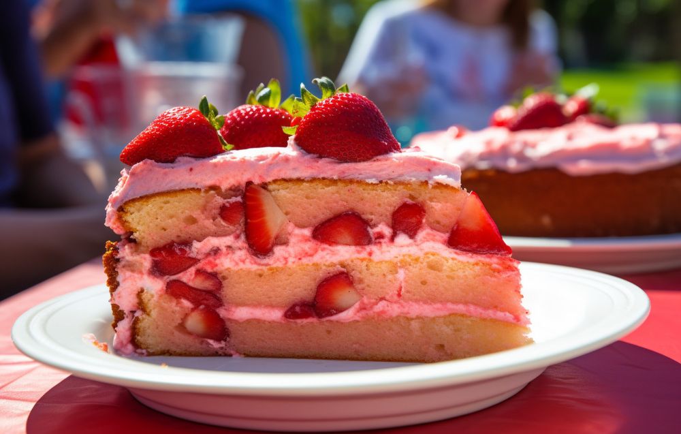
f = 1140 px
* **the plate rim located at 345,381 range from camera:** 0.317 metres
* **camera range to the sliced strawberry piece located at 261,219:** 0.421 metres
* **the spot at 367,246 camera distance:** 0.425 metres
